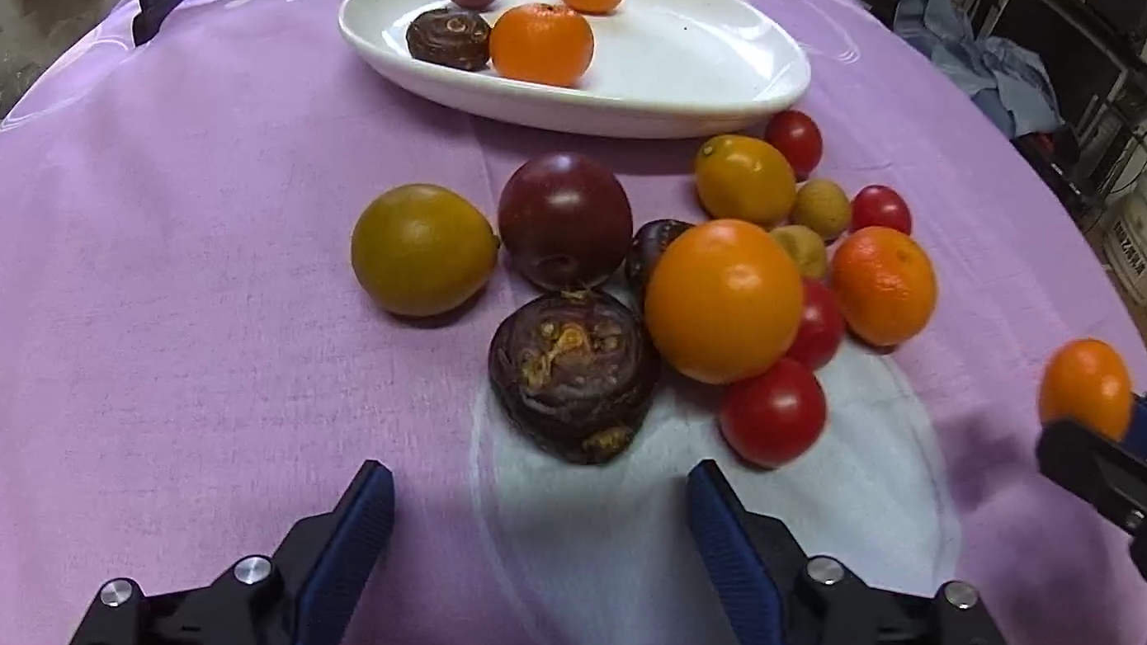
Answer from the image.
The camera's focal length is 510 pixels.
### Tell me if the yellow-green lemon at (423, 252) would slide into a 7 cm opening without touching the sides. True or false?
true

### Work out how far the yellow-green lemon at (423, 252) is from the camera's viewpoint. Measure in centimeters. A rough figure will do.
13

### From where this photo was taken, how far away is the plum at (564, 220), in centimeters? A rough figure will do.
14

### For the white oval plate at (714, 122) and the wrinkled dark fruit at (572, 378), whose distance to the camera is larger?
white oval plate

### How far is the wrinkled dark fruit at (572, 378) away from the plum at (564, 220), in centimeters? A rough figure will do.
5

